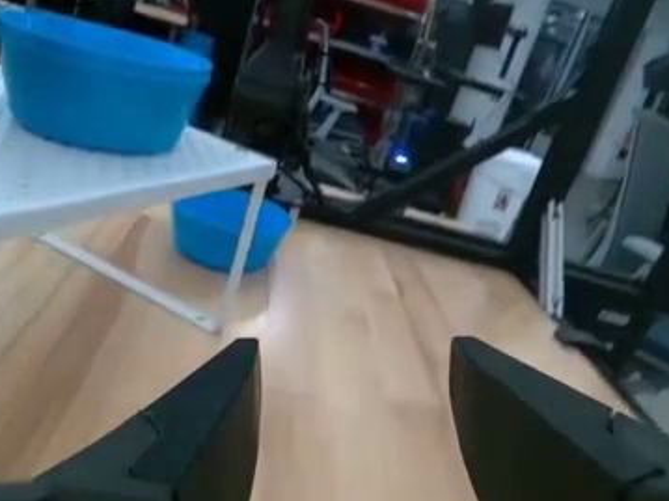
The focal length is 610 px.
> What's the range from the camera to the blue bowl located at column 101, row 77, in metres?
Around 0.306 metres
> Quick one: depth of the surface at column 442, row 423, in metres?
Around 0.434 metres
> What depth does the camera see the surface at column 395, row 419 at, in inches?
Around 16.6 inches
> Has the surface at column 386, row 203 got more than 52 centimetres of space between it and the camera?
Yes
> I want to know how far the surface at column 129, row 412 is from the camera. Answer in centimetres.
Around 33.9 centimetres
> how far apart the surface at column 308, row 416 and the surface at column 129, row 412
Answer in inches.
Around 4.5 inches
